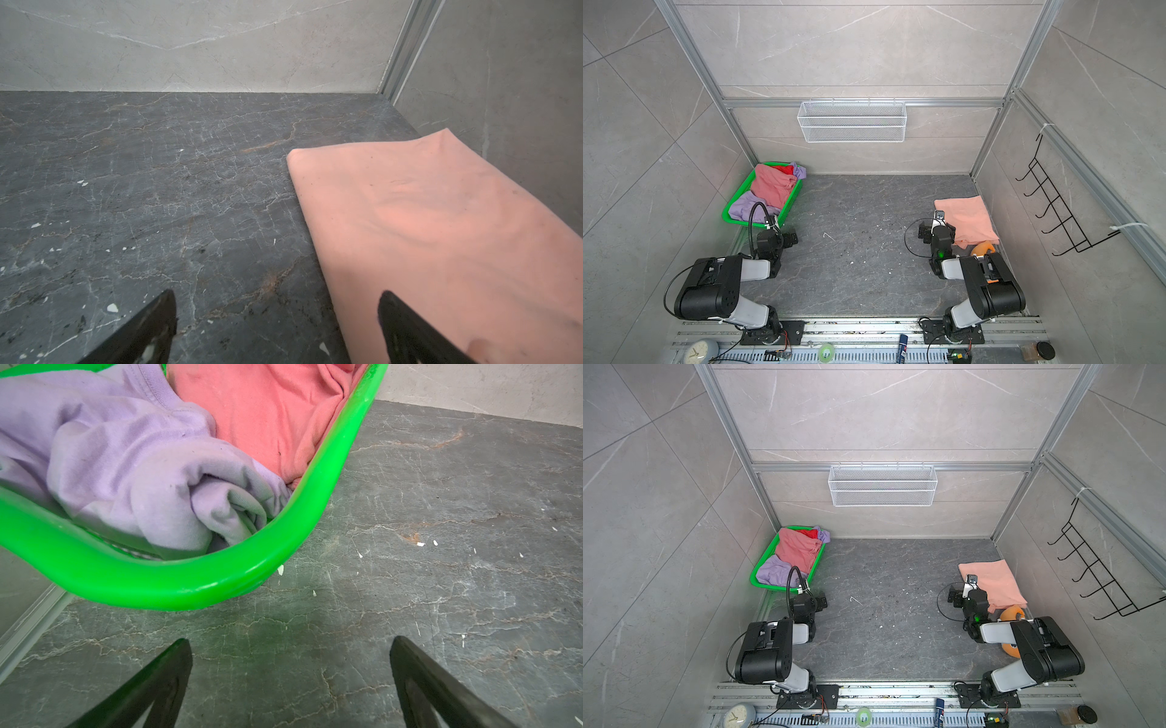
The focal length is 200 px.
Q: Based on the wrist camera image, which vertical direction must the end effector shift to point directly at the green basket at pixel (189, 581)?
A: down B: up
B: up
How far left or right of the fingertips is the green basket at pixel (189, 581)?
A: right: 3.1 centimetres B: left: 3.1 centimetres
B: left: 3.1 centimetres
